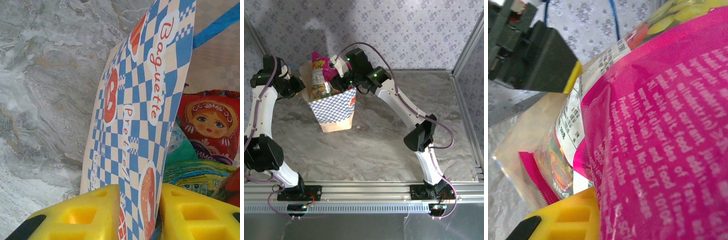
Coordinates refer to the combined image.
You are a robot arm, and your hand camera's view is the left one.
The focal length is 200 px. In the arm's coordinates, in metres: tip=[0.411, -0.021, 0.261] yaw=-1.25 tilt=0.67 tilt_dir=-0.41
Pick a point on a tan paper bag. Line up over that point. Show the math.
Tan paper bag: pixel (143, 115)
Spot straight below the gripper: (137, 194)
Gap right in the picture ~ 0.007 m
Gap up in the picture ~ 0.038 m
Picture right, in the arm's axes = (cos(yaw), sin(yaw)) = (cos(-1.25), sin(-1.25)) = (0.315, -0.949)
Picture up, in the arm's axes = (-sin(yaw), cos(yaw)) = (0.949, 0.315)
Move = gap right * picture right + gap up * picture up = 0.007 * (0.315, -0.949) + 0.038 * (0.949, 0.315) = (0.038, 0.005) m
Goal = tip + move = (0.411, -0.021) + (0.038, 0.005) = (0.449, -0.016) m
Distance to move = sqrt(0.038**2 + 0.005**2) = 0.038 m
Already lined up (within 0.02 m)? 0.038 >= 0.02, so no
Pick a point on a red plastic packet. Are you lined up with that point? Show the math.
Red plastic packet: pixel (213, 123)
Spot straight below the gripper: (137, 194)
Gap right in the picture ~ 0.159 m
Gap up in the picture ~ 0.037 m
Picture right, in the arm's axes = (cos(yaw), sin(yaw)) = (cos(-1.25), sin(-1.25)) = (0.315, -0.949)
Picture up, in the arm's axes = (-sin(yaw), cos(yaw)) = (0.949, 0.315)
Move = gap right * picture right + gap up * picture up = 0.159 * (0.315, -0.949) + 0.037 * (0.949, 0.315) = (0.085, -0.139) m
Goal = tip + move = (0.411, -0.021) + (0.085, -0.139) = (0.496, -0.160) m
Distance to move = sqrt(0.085**2 + (-0.139)**2) = 0.163 m
Lined up (within 0.02 m)? 0.163 >= 0.02, so no
